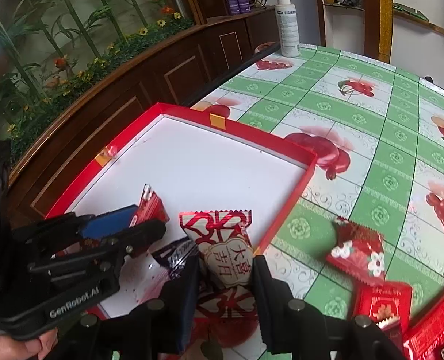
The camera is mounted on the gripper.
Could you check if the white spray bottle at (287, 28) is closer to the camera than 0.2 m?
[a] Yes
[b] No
[b]
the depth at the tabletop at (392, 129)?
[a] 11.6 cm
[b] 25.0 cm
[b]
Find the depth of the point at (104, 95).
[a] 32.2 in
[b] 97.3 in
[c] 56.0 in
[a]
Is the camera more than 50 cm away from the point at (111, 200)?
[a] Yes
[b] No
[b]
